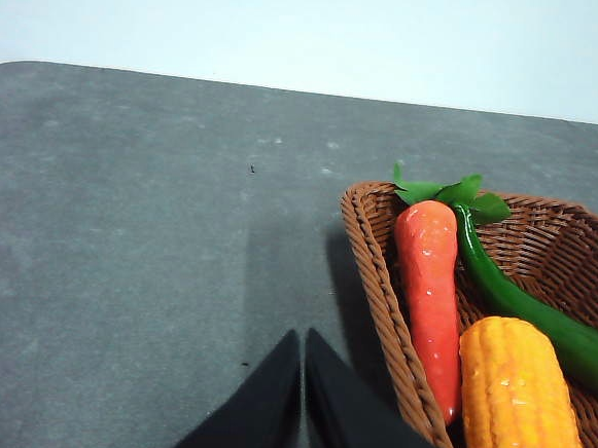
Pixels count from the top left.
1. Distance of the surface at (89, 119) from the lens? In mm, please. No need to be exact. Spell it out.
five hundred twenty-eight millimetres
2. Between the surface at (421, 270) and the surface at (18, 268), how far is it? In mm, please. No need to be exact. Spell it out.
two hundred fifty-nine millimetres
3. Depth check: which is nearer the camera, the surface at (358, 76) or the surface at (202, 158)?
the surface at (202, 158)
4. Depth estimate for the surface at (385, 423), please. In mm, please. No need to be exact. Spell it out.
seventy-nine millimetres
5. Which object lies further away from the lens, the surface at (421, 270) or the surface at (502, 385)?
the surface at (421, 270)
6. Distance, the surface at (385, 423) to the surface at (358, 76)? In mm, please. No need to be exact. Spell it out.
seven hundred four millimetres
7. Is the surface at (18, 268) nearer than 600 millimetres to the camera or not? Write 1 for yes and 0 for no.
1
